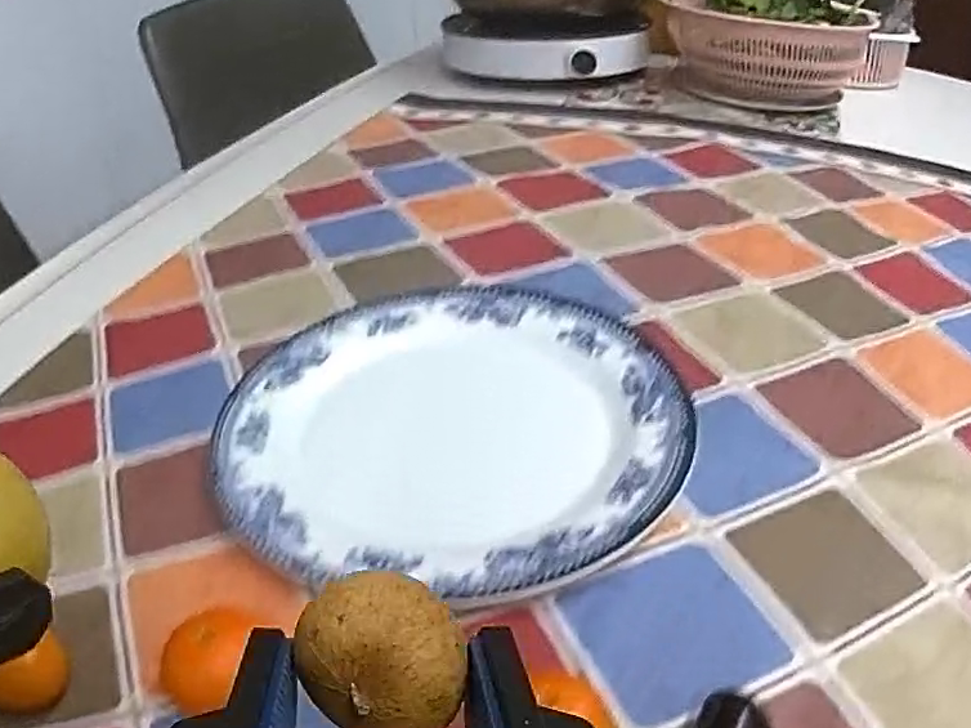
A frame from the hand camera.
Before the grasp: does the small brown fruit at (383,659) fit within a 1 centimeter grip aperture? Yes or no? no
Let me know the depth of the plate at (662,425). 33.2 centimeters
